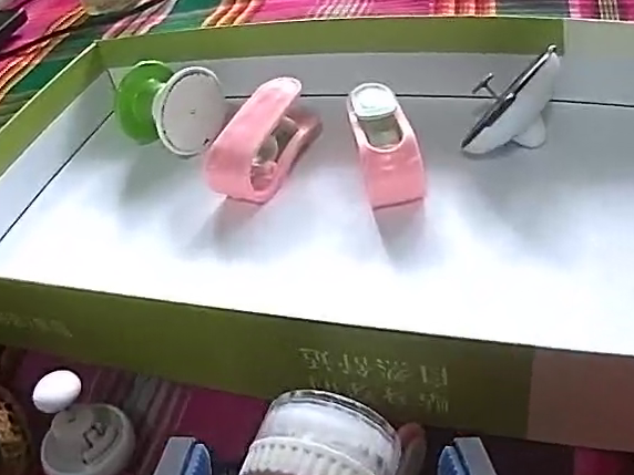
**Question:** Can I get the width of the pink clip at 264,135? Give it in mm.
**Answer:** Around 27 mm across.

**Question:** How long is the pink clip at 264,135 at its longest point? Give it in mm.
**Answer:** Roughly 45 mm.

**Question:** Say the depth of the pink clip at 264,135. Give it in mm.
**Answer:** 221 mm, roughly.

